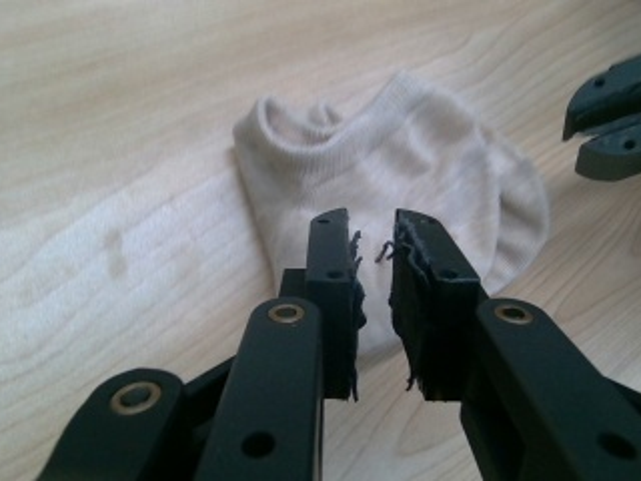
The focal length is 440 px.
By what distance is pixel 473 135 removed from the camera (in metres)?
0.184

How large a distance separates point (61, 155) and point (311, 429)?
0.139 metres

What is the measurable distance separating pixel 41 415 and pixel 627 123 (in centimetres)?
19.7

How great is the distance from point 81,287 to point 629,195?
24.3cm

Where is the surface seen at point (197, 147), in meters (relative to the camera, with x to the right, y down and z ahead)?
(-0.045, -0.034, 0.160)

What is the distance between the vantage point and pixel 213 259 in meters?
0.151

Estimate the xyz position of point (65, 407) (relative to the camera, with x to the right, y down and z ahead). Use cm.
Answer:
(-7.6, 5.0, 12.8)

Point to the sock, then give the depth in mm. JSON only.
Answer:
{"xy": [405, 159], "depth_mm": 178}

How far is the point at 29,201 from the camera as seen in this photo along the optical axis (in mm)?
141

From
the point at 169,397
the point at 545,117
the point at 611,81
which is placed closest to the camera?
the point at 169,397

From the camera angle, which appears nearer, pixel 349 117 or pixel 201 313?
pixel 201 313

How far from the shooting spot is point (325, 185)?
157mm

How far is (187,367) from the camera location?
0.140 meters

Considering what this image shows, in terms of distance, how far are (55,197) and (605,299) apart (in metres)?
0.223

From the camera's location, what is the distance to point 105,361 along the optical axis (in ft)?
0.441

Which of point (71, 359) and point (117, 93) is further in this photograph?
point (117, 93)

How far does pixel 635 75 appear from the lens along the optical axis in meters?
0.126

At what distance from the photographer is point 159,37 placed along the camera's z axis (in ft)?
0.553
